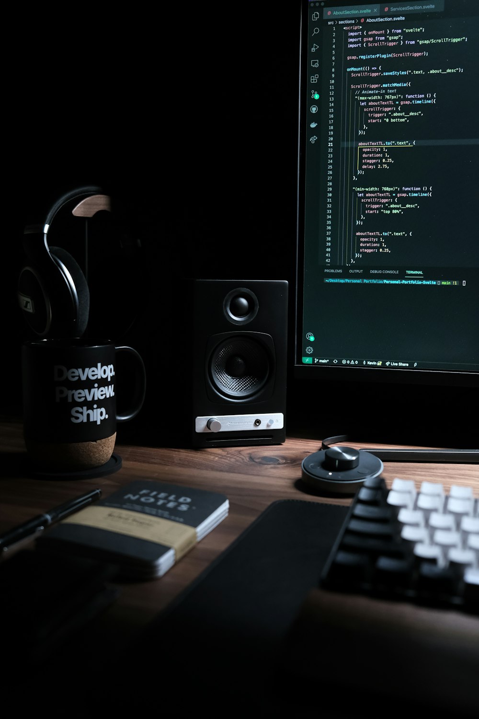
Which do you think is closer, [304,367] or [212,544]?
[212,544]

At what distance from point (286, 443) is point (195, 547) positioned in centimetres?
34

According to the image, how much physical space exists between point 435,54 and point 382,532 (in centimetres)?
58

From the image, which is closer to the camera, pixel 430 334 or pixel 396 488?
pixel 396 488

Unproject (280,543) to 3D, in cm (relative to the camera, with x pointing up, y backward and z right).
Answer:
(-15, -50, 3)

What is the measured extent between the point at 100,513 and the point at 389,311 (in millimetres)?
440

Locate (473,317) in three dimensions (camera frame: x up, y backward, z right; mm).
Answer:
(52, -739, 284)

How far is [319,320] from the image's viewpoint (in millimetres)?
794

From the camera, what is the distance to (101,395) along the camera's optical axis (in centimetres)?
69

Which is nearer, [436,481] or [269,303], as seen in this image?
[436,481]

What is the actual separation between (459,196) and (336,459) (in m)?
0.35

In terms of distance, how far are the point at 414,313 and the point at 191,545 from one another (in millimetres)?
423

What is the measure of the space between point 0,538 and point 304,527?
0.25 meters

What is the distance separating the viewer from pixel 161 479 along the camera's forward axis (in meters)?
0.67

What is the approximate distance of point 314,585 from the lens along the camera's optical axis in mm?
426

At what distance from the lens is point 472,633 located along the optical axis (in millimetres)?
351

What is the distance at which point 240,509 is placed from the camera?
582mm

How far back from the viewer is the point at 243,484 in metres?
0.65

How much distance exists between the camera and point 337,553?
41 centimetres

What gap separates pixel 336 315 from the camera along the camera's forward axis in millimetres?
787

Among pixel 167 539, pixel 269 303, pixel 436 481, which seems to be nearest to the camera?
pixel 167 539

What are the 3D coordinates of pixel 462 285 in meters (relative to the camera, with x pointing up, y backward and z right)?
(0.09, -0.74, 0.27)

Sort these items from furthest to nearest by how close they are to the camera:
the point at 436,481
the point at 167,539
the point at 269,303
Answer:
the point at 269,303 → the point at 436,481 → the point at 167,539
